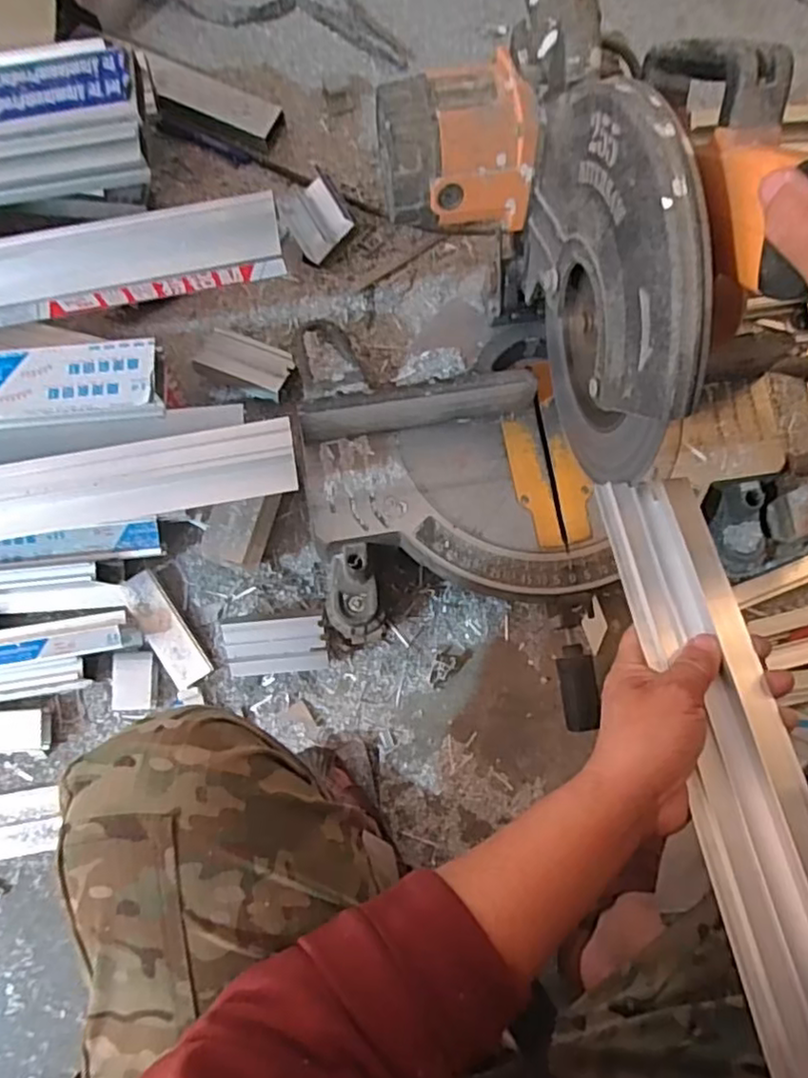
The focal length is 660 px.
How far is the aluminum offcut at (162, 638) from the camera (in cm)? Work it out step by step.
Opposite edges: (131, 578), (199, 683)
Physical span ≈ 14.2 cm
Span in the image = sqrt((199 - 131)^2 + (683 - 578)^2) = 125 px
Distance = focal length * physical span / span in the image = 660 * 14.2 / 125 = 75.0 cm
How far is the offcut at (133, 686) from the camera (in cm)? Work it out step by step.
Opposite edges: (133, 651), (133, 714)
Physical span ≈ 7.1 cm
Span in the image = 714 - 651 = 63 px
Distance = focal length * physical span / span in the image = 660 * 7.1 / 63 = 74.4 cm
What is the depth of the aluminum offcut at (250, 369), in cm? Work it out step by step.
Opposite edges: (201, 345), (287, 382)
Physical span ≈ 11.1 cm
Span in the image = sqrt((287 - 201)^2 + (382 - 345)^2) = 94 px
Distance = focal length * physical span / span in the image = 660 * 11.1 / 94 = 77.9 cm
